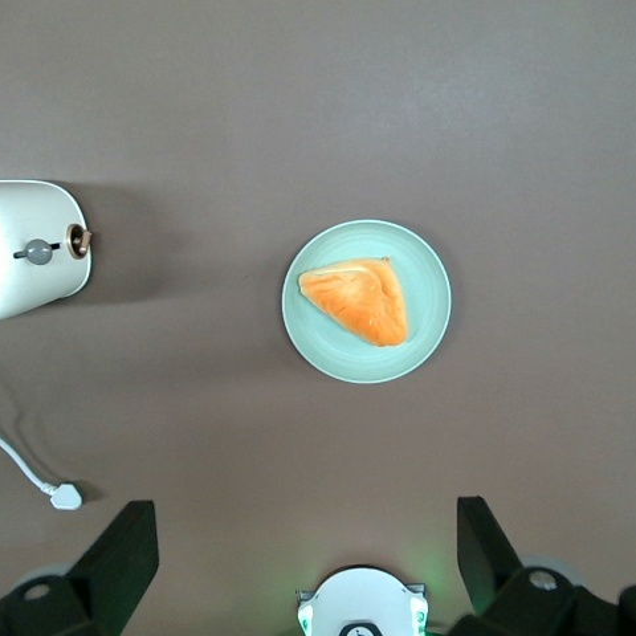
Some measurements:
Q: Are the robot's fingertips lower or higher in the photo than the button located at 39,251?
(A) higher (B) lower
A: B
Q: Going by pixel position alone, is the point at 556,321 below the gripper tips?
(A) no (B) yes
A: A
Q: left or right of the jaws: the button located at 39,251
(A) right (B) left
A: B
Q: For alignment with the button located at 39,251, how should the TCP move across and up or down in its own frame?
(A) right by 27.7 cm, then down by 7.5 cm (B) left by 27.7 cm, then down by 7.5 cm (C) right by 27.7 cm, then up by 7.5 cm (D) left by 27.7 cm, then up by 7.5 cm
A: D
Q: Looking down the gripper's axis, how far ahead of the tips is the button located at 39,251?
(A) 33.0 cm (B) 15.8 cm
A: A
